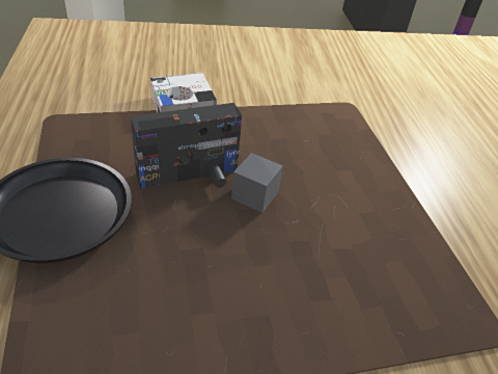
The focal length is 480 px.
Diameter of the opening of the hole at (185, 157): 1.8 centimeters
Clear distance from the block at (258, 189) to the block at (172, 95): 12.5 centimeters
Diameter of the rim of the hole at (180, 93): 3.4 centimeters
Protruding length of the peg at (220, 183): 3.1 centimeters
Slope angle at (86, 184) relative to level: 1 degree
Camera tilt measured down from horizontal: 42 degrees
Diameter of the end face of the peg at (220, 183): 1.3 centimeters
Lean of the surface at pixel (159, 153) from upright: 0 degrees
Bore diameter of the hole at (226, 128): 1.2 centimeters
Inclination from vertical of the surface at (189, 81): 89 degrees
